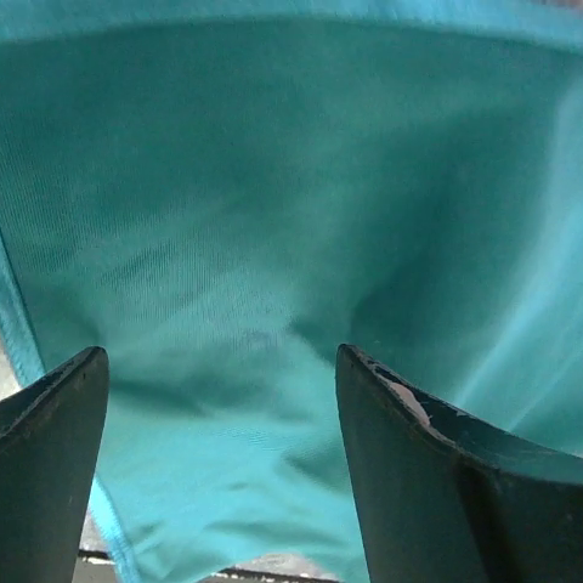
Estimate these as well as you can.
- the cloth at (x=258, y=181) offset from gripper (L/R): 1.0 cm to the right
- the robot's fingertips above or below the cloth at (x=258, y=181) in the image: below
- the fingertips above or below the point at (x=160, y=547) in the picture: above
